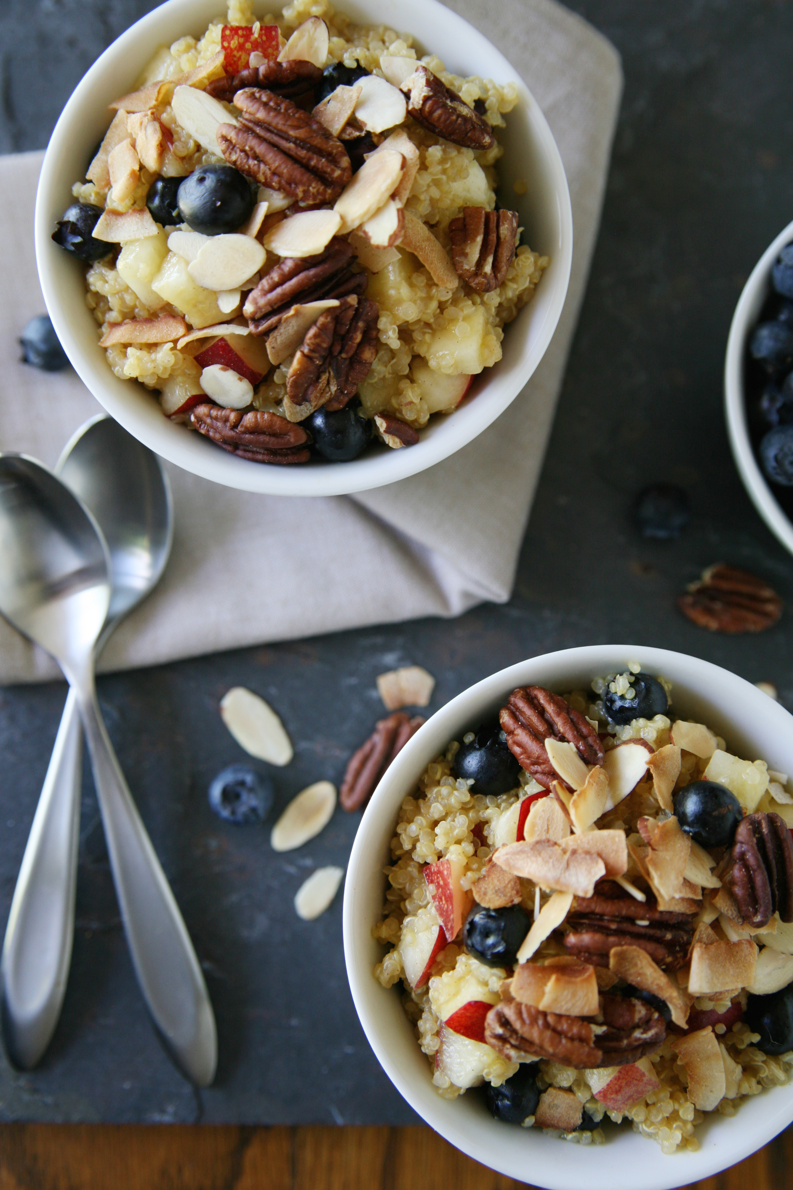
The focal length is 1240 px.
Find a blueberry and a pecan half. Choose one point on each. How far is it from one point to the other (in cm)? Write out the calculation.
Blueberry: at (214, 199), depth ≈ 27.8 cm
Pecan half: at (284, 148), depth ≈ 27.9 cm
Offset across the image ≈ 1.9 cm
Depth offset = 27.9 - 27.8 = 0.1 cm
Straight-line distance = sqrt(offset across the image^2 + depth offset^2) = sqrt(1.9^2 + 0.1^2) = 1.9 cm
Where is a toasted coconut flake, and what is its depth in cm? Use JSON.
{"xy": [651, 979], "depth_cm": 27.1}
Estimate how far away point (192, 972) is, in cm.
36.6
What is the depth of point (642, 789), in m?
0.290
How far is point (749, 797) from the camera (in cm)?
28.7
